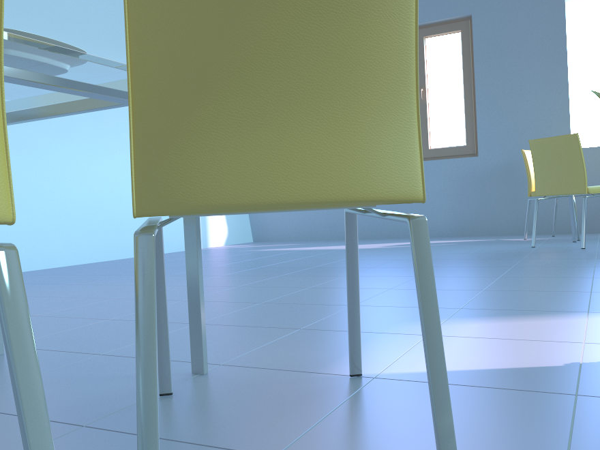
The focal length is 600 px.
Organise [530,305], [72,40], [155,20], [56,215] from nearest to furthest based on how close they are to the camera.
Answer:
[155,20], [530,305], [56,215], [72,40]

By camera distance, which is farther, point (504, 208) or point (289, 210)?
point (504, 208)

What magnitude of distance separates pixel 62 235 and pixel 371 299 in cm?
300

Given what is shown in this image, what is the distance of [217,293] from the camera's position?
8.16ft

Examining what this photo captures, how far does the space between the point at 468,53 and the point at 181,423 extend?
5131mm

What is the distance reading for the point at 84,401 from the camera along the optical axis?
111cm

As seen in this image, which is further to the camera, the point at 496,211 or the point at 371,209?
the point at 496,211

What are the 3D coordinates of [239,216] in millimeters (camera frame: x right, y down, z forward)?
(-631, -89, 6327)

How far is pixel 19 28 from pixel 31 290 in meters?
2.22

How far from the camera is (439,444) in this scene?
0.73m

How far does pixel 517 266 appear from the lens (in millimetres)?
2885

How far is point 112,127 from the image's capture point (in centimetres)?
488

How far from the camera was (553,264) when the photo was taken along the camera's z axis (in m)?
2.89

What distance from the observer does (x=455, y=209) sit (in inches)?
216

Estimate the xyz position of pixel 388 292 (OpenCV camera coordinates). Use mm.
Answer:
(332, 253, 2276)

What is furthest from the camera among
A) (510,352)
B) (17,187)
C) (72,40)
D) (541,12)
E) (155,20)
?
(541,12)

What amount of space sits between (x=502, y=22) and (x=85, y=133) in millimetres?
3612

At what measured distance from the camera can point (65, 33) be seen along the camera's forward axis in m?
4.59

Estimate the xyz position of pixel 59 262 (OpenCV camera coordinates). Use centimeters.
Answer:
(-173, 27, 435)

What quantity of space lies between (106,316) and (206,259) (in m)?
2.31

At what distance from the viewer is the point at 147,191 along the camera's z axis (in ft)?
2.31

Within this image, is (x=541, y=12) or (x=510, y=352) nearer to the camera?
(x=510, y=352)

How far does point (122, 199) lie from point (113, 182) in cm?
16
